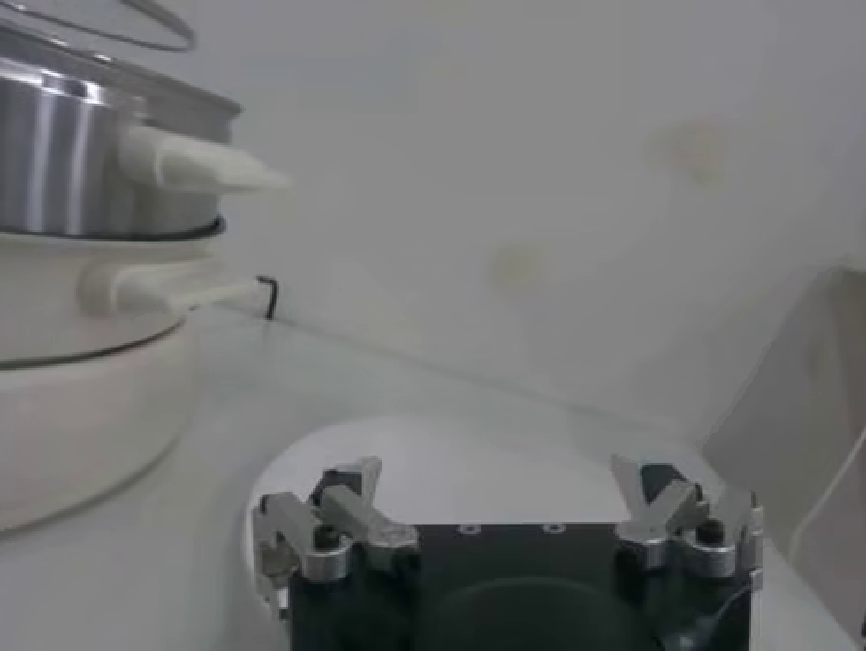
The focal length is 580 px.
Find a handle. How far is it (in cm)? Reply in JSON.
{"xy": [181, 163], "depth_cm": 24.6}
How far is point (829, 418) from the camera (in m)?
0.702
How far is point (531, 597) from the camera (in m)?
0.137
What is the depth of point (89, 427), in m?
0.278
